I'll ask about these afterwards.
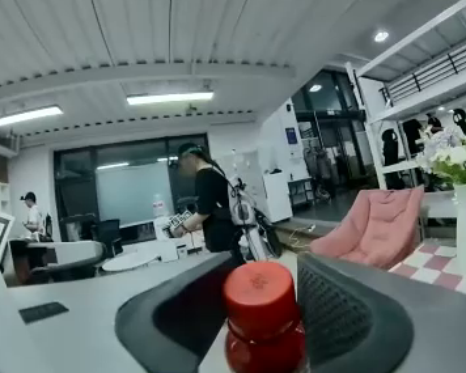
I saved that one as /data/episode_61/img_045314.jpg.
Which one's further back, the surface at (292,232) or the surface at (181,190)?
the surface at (181,190)
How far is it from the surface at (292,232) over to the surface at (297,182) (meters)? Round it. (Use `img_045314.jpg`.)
1.7 meters
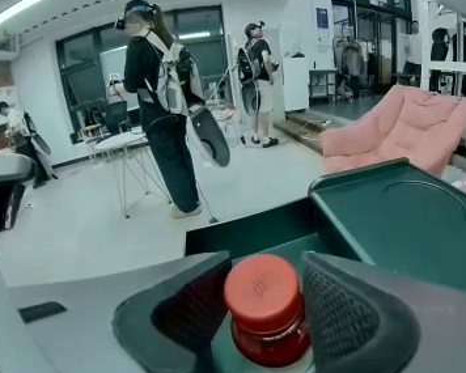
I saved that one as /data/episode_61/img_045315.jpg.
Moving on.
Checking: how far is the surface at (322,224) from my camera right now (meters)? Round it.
0.2 meters
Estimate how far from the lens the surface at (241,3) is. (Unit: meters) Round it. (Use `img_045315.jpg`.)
2.8 meters
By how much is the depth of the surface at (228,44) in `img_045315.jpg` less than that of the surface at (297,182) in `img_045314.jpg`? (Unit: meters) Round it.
1.6 meters
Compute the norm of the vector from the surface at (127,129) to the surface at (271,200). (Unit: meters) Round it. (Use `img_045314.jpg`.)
3.4 meters
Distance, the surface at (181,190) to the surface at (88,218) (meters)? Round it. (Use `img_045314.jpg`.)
2.1 meters
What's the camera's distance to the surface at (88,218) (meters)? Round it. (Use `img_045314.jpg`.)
3.9 meters
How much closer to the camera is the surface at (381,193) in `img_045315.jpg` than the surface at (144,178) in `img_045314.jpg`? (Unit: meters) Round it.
4.1 meters
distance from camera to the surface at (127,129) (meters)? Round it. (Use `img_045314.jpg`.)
4.0 meters
